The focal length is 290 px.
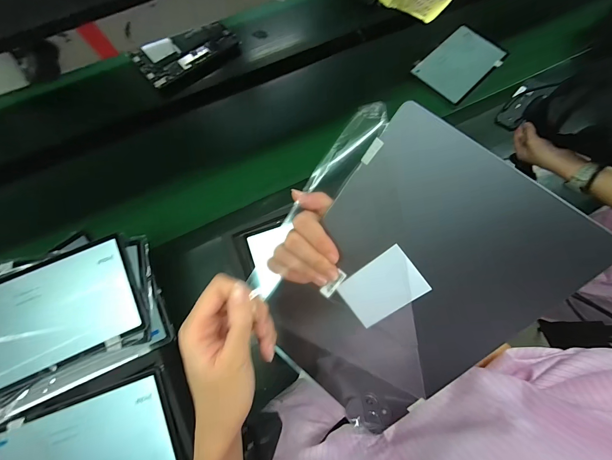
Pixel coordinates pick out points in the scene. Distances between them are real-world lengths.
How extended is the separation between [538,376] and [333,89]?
0.96 m

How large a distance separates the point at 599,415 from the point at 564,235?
0.11 m

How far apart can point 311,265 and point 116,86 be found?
917 mm

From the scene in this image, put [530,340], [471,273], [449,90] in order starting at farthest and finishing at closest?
[530,340]
[449,90]
[471,273]

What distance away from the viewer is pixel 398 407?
0.26 metres

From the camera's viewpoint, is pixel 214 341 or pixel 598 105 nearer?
pixel 214 341

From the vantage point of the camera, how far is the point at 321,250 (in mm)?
241

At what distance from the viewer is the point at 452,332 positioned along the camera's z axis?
243mm

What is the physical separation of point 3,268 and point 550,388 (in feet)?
2.41

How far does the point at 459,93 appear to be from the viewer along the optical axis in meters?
0.77

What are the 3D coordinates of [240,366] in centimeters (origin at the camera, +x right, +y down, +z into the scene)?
(-4.7, 9.7, 20.7)

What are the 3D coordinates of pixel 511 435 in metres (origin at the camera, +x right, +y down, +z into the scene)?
(0.132, 0.132, 0.183)

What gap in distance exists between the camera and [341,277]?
25.1 cm

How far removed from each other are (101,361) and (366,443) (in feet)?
1.36

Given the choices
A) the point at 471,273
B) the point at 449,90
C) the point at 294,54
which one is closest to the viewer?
the point at 471,273

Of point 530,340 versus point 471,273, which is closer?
point 471,273

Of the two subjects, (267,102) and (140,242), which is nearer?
(140,242)

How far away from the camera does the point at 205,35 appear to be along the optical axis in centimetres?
82.8

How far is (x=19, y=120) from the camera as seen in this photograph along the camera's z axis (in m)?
0.88

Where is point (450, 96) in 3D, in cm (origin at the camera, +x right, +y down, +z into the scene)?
(39.0, -35.8, 76.5)

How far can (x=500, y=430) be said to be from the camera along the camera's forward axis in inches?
7.44

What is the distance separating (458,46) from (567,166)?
1.759ft

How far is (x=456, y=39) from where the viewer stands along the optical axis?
842mm
